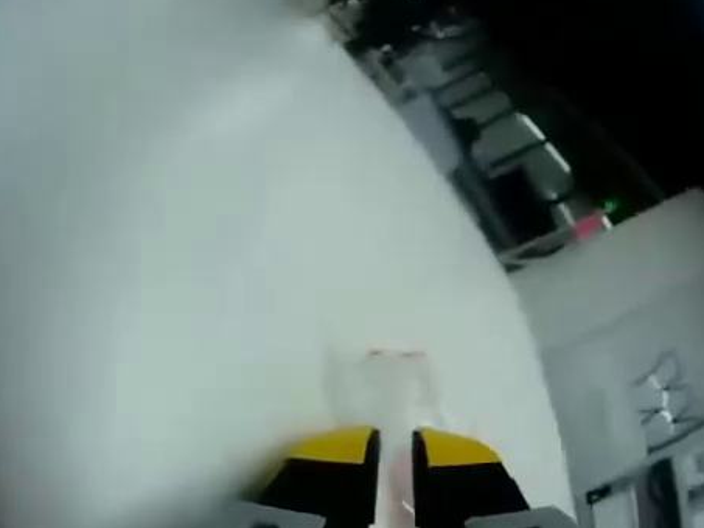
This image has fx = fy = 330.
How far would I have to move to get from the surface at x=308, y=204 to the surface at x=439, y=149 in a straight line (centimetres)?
about 203.4 centimetres

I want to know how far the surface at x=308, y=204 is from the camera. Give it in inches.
about 6.5 inches

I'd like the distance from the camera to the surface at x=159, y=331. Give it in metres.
about 0.075 metres

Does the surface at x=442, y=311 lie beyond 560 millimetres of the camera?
no

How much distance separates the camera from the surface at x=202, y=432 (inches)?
about 2.8 inches

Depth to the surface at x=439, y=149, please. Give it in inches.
about 78.1 inches

